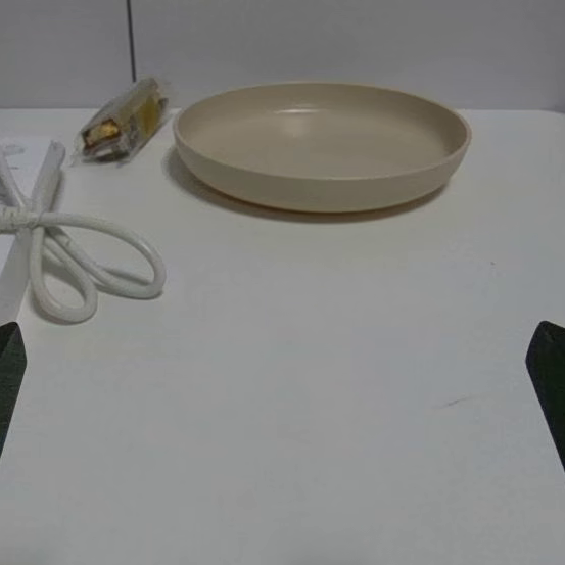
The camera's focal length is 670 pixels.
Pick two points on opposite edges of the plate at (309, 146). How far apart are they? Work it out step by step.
True span ≈ 20.0 cm
Edges: (176, 147), (466, 147)
Apparent span = 466 - 176 = 290 px
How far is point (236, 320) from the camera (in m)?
0.343
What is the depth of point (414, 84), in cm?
60.2
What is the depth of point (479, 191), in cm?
47.6
